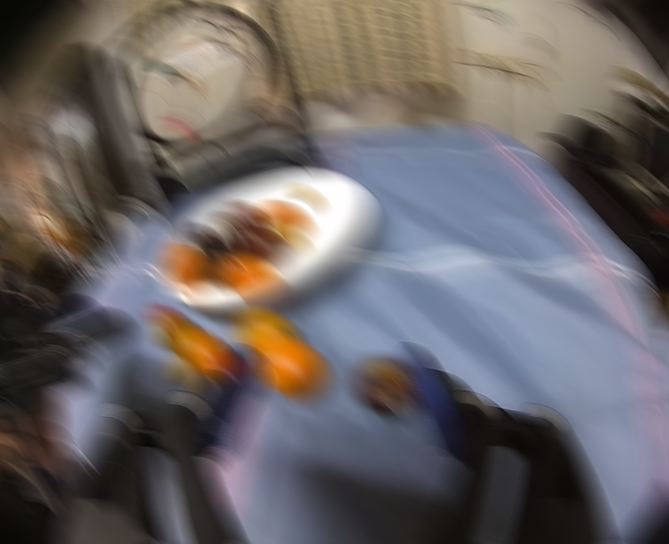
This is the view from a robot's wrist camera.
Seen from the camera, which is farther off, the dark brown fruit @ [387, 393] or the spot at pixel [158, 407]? spot at pixel [158, 407]
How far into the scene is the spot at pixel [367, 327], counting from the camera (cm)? 19.5
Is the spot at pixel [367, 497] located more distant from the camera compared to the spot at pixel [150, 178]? No.
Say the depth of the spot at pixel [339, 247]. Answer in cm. 21.3
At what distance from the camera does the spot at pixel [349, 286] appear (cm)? 22.8
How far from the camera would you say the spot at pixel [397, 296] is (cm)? 20.7
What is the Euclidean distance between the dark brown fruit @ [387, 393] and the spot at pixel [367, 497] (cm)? 6.7
